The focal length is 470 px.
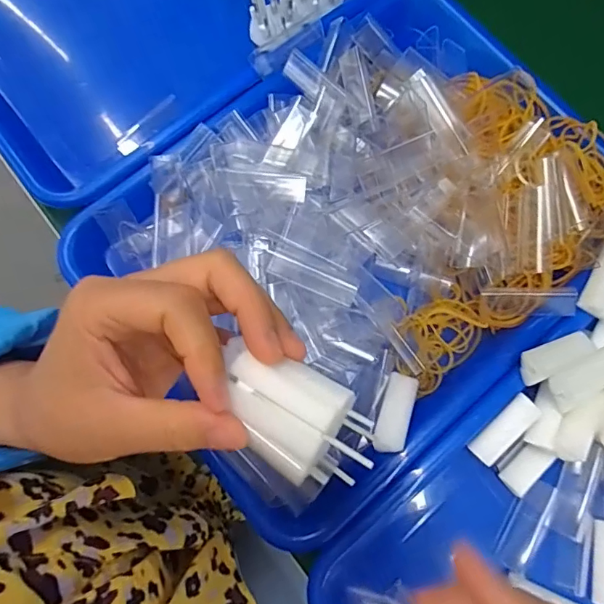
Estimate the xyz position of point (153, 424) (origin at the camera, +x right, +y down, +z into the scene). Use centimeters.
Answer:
(-5.6, 4.6, 18.2)

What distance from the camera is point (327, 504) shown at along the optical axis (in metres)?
0.272

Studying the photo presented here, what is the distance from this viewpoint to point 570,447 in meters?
0.259

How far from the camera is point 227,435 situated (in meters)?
0.183

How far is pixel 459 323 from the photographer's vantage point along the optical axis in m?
0.307

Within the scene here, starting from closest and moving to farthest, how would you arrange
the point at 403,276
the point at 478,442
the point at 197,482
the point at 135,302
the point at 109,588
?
the point at 135,302, the point at 109,588, the point at 478,442, the point at 403,276, the point at 197,482

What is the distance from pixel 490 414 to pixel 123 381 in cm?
20.3

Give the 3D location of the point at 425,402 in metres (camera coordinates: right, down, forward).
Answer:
(0.077, 0.063, 0.295)

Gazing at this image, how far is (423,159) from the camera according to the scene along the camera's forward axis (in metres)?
0.291

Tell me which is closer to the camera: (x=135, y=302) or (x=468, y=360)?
(x=135, y=302)

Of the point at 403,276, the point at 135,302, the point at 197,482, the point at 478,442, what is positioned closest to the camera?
the point at 135,302

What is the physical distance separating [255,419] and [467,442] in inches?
5.99

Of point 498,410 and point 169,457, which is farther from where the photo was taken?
point 169,457

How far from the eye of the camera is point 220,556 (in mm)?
274

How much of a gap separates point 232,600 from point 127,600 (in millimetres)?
58

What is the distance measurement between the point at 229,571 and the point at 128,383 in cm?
14.4

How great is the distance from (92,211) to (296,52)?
0.168 metres

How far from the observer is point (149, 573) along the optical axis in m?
0.242

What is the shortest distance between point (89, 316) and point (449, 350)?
214 mm

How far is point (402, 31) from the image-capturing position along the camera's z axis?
0.337 metres

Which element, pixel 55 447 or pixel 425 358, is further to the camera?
pixel 425 358

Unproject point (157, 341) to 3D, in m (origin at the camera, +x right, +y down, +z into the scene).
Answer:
(-0.067, 0.018, 0.224)

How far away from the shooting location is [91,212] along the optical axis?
30.4cm
